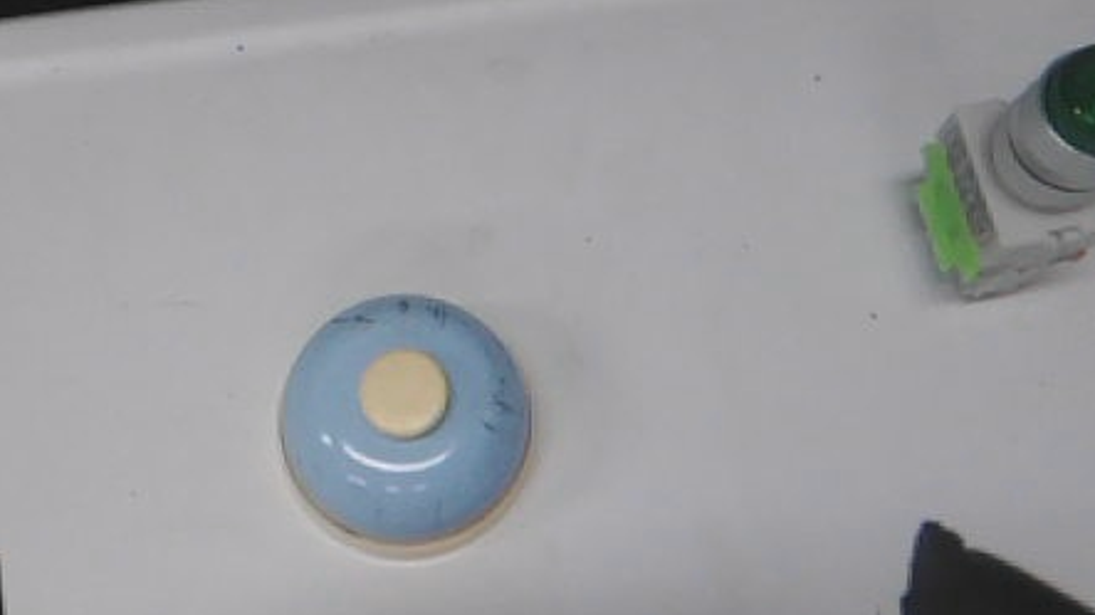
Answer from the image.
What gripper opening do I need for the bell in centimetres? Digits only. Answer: 6.0
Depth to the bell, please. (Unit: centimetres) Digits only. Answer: 26.9
